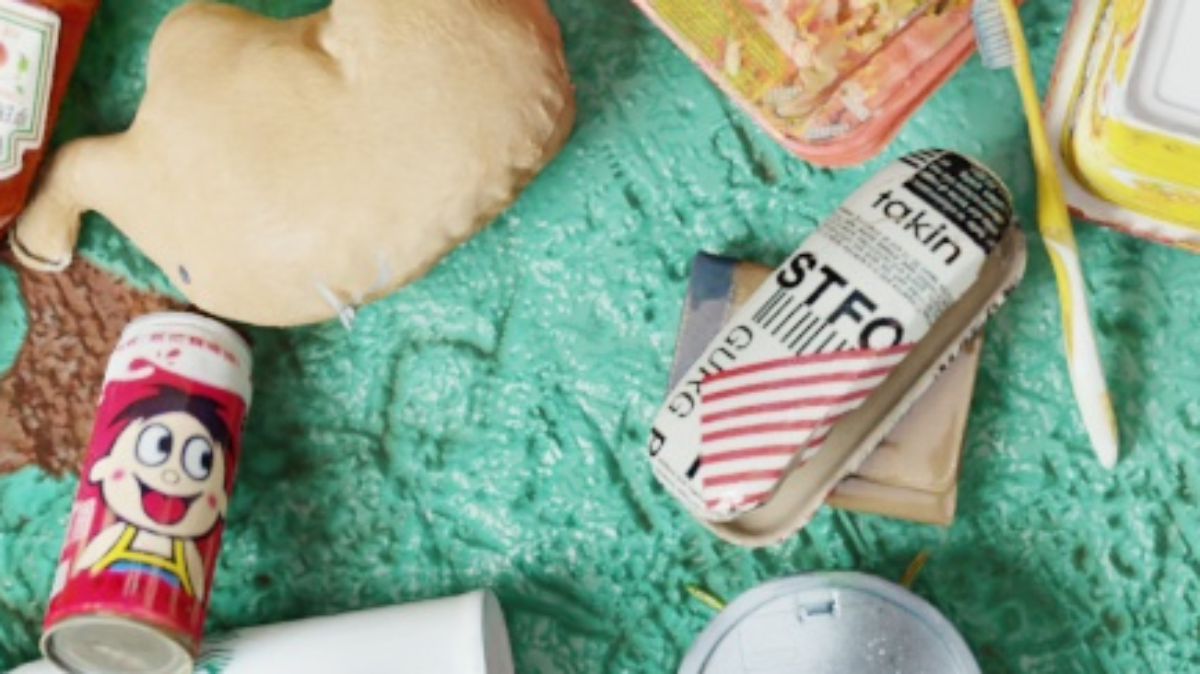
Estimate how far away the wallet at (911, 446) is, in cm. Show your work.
Endpoints: (671, 348), (969, 438)
Actual span ≈ 11.7 cm
Span in pixels = √((969 − 671)² + (438 − 348)²) = 311 px
Focal length ≈ 2540 px
Depth = focal length × actual span ÷ span in pixels = 2540 × 11.7 ÷ 311 = 95.6 cm
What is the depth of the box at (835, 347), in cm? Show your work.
Endpoints: (656, 480), (999, 178)
Actual span ≈ 16.6 cm
Span in pixels = √((999 − 656)² + (480 − 178)²) = 457 px
Depth = focal length × actual span ÷ span in pixels = 2540 × 16.6 ÷ 457 = 92.3 cm
